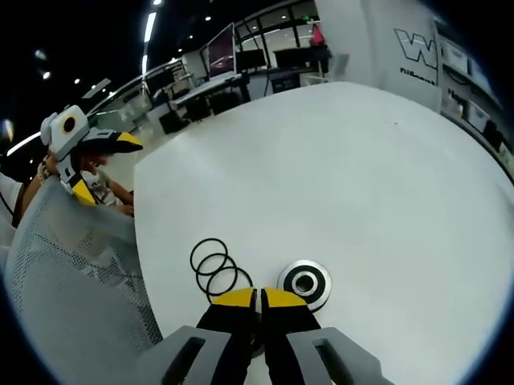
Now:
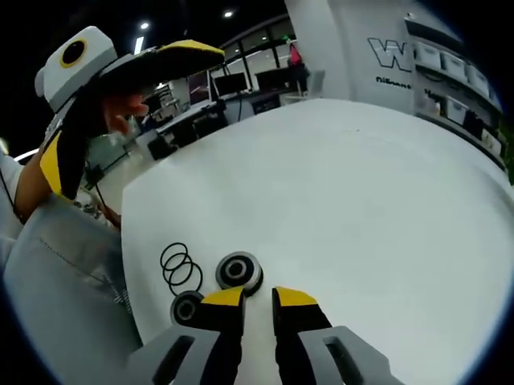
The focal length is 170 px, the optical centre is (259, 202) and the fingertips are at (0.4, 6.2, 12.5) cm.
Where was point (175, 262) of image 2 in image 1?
[211, 265]
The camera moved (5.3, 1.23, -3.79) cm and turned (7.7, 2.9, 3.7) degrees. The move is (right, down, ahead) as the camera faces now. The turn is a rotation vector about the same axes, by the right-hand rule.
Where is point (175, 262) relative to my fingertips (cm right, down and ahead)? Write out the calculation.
Same point in image 1: (211, 265)
Lens distortion: too large to triangulate
Estimated depth ≈ 18.2 cm
Right of the camera ≈ -10.3 cm
Down from the camera ≈ 7.4 cm
Offset = (right, down, depth) - fingertips = (-10.3, 7.4, 18.2) - (0.4, 6.2, 12.5) = (-10.7, 1.2, 5.7) cm
Between the fingers? no
